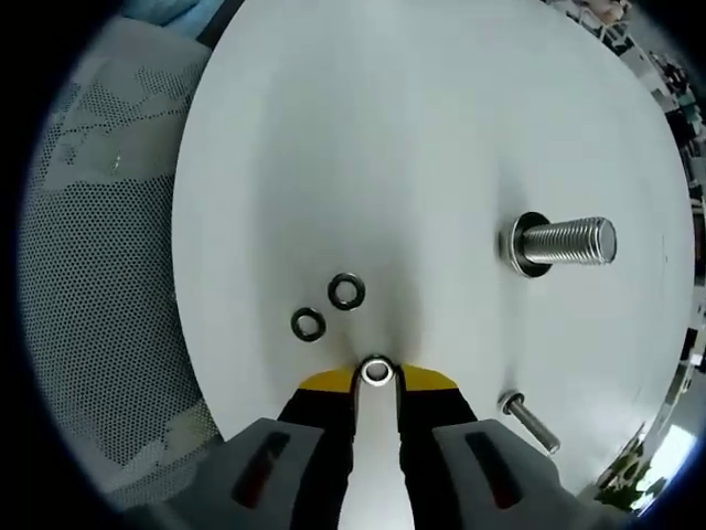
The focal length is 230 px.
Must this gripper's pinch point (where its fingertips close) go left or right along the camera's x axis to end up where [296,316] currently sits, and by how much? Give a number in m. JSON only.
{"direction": "left", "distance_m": 0.053}

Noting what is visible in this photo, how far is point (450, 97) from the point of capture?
11.6 centimetres

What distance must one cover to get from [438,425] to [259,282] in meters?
0.112

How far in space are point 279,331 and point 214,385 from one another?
7.8 cm

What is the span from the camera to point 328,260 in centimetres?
11.9

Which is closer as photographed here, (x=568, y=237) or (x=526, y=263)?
(x=568, y=237)

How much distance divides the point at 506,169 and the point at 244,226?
161 millimetres

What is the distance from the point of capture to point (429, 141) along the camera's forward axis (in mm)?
118

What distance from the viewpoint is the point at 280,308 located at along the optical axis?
12.0cm

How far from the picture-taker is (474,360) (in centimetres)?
12.3

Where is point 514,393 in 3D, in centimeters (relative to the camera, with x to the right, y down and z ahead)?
(9.8, 8.9, 11.9)

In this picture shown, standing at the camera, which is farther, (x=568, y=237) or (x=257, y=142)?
(x=257, y=142)

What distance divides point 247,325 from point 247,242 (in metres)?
0.049

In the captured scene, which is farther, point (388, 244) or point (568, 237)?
point (388, 244)

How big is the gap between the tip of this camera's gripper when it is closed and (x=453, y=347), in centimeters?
3.7

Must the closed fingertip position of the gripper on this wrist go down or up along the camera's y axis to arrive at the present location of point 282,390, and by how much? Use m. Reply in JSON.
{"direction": "down", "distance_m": 0.024}

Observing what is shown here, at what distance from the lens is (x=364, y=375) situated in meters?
0.119

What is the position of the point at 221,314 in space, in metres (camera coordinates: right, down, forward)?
(-0.093, 0.031, 0.120)

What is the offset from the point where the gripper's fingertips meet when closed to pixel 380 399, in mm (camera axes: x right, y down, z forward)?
(-7, 26, -5)

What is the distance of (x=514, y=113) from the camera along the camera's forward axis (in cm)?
11.7

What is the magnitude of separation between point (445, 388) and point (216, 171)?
17.5cm

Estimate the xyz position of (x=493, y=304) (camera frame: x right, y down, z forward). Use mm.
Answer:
(71, 24, 122)

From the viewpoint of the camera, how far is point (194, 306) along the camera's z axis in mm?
119

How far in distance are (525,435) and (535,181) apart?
8.15 inches

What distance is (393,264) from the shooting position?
120 mm
